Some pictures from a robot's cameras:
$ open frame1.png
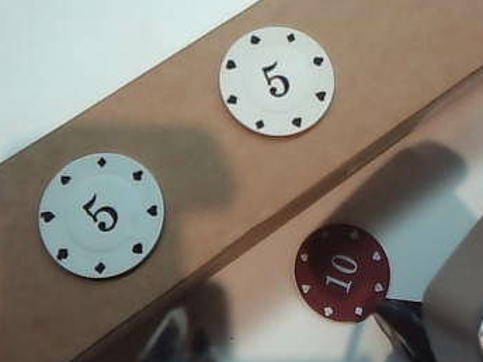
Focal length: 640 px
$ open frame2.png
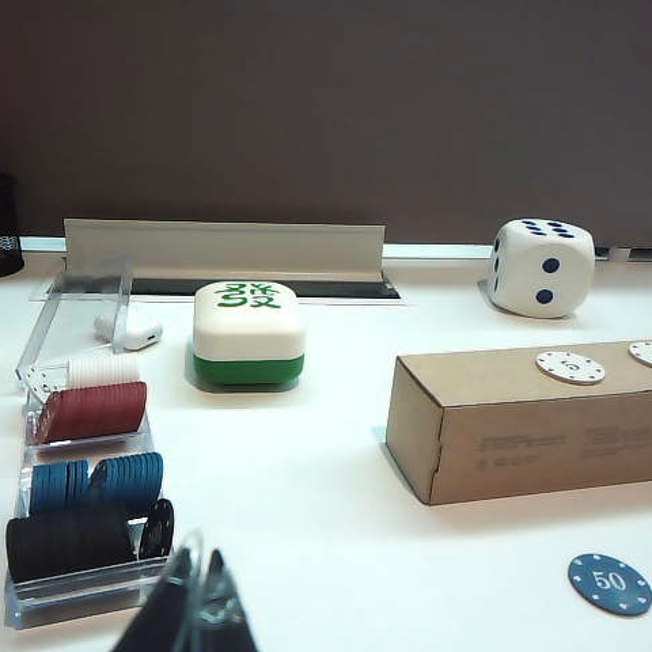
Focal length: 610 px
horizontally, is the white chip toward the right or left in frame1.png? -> left
